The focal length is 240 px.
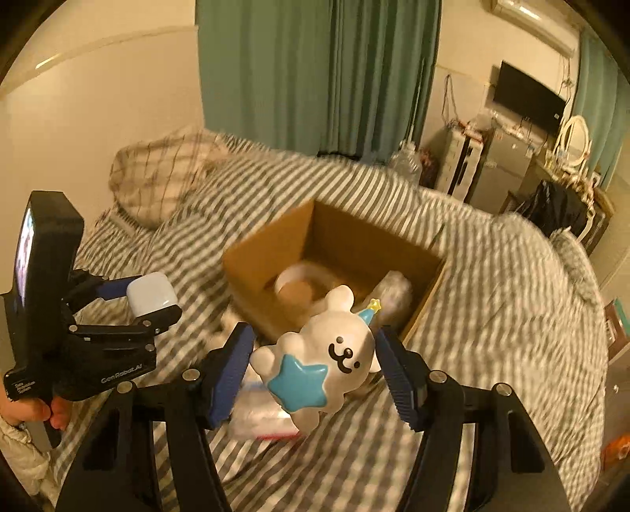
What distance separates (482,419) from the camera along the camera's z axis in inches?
2.11

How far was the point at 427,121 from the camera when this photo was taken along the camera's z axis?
1.722 m

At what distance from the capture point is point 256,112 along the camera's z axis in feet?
3.767

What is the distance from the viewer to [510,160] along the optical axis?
1.295m

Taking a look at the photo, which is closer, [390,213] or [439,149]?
[390,213]

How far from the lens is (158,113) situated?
0.567 metres

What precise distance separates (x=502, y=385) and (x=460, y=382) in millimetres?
195

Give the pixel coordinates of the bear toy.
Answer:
(315,364)

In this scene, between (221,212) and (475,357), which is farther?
(221,212)

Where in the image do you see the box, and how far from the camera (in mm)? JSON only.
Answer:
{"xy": [252, 260], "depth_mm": 321}

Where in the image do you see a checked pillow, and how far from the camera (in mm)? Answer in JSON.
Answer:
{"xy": [157, 173], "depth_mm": 450}

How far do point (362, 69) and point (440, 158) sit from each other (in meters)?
1.080

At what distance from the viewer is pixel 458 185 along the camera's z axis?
5.366 ft

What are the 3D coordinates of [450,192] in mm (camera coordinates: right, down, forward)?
(1132, -594, 1720)

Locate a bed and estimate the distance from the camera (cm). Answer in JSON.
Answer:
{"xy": [492, 283], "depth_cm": 29.7}

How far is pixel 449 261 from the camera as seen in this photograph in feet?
1.257

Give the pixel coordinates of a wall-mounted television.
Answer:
(527, 100)

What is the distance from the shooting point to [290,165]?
495 millimetres

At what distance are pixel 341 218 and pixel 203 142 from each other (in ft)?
1.274

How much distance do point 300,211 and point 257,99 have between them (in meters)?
1.151

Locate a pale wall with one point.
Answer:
(98, 98)

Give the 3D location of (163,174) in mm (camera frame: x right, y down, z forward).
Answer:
(-341, -204, 450)

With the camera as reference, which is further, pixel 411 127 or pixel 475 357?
pixel 411 127
